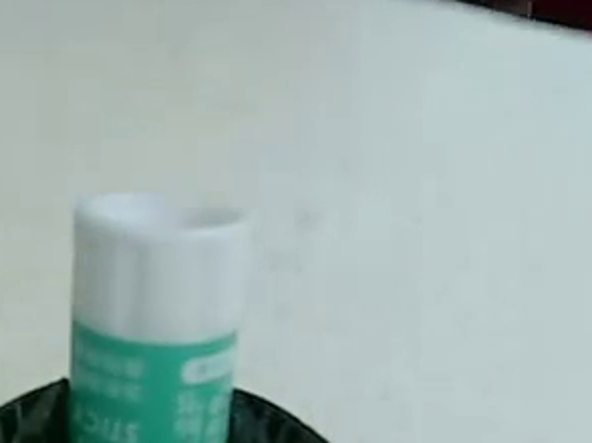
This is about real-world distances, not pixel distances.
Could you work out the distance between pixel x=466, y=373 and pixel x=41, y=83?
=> 21.0 cm
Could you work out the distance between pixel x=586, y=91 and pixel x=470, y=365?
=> 16.8 cm
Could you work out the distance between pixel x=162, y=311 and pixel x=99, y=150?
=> 26.8 cm
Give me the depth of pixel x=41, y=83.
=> 38.6 cm
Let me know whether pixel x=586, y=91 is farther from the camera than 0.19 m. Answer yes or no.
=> yes
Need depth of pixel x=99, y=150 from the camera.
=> 37.0 cm
